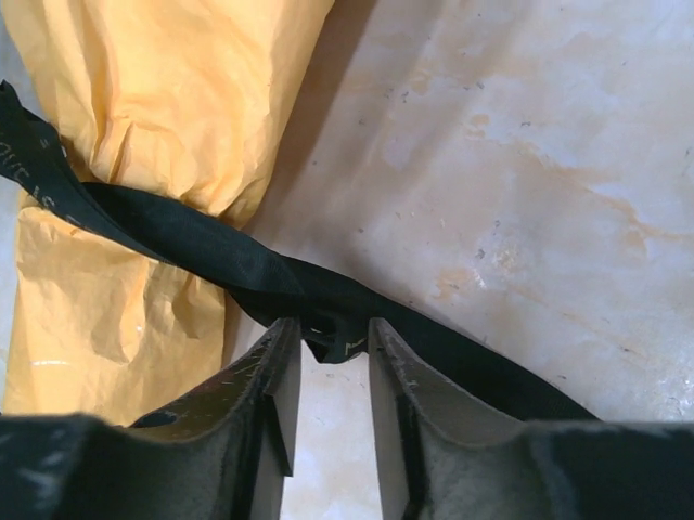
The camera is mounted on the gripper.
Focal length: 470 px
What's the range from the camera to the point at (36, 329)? 174 millimetres.
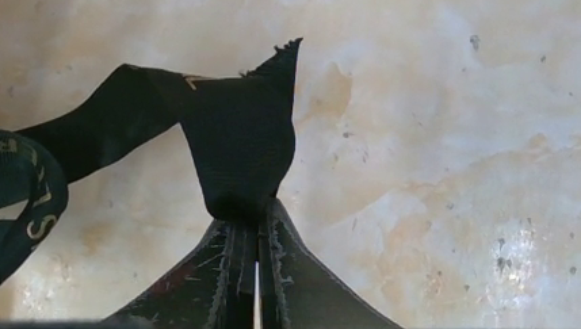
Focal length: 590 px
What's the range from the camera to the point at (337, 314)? 78 millimetres.
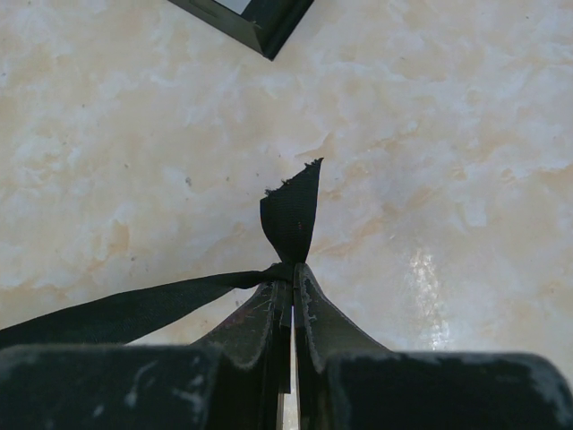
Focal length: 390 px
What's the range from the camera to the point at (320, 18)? 252 millimetres.
